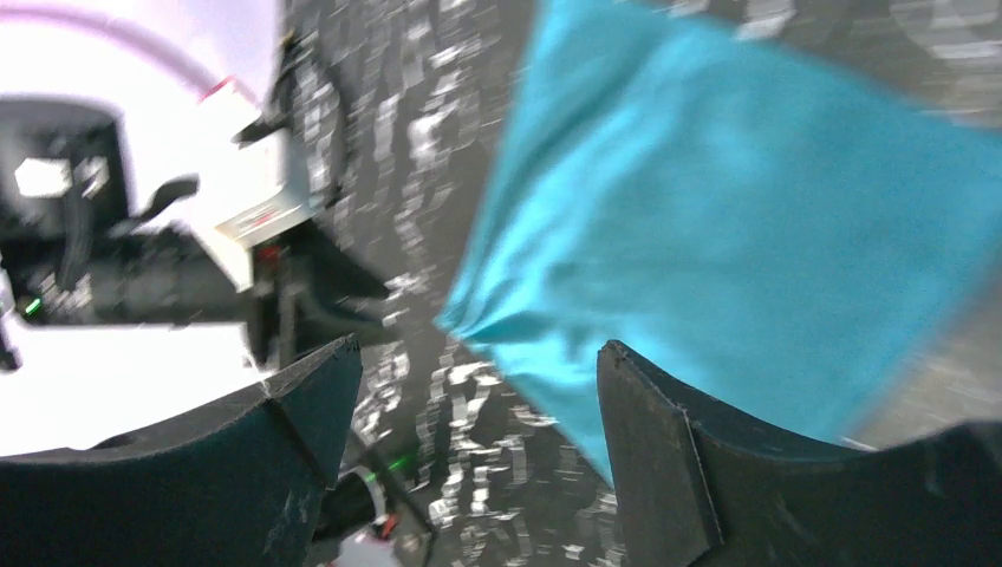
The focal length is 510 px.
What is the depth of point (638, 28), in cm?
25.6
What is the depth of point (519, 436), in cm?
39.3
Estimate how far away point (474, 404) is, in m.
0.425
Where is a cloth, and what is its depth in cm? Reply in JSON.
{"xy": [739, 219], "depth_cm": 24.0}
